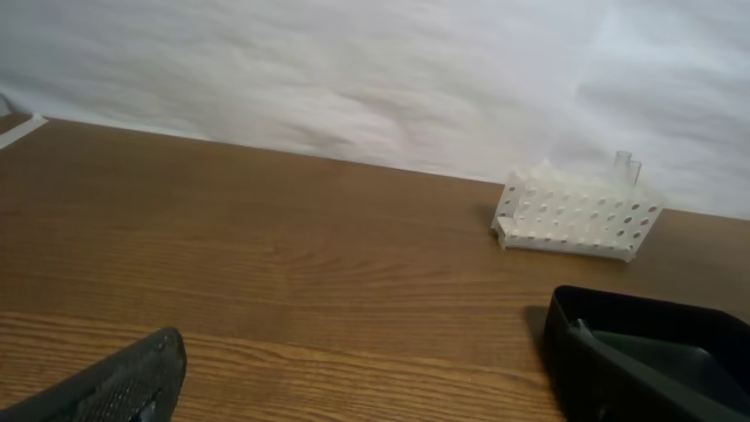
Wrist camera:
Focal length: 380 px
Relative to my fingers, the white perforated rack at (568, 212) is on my right.
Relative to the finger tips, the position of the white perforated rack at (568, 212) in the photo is higher.
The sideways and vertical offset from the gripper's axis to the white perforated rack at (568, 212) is 8.8 inches to the right and 5.2 inches down.
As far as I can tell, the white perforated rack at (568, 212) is 18.1 inches from the camera.
